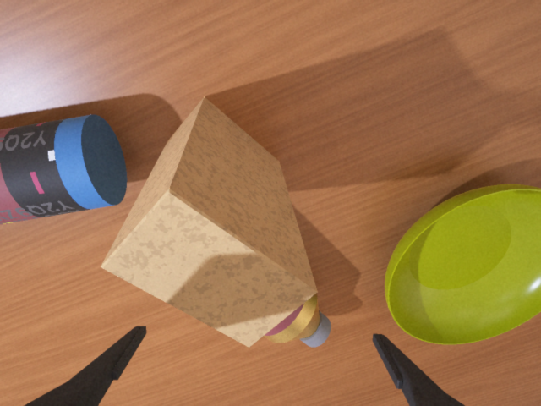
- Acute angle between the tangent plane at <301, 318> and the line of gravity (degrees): 60
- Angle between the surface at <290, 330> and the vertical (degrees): 84
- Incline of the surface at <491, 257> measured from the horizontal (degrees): 0
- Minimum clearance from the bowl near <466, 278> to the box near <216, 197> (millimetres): 106
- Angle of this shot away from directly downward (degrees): 29
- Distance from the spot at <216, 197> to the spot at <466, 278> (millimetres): 293
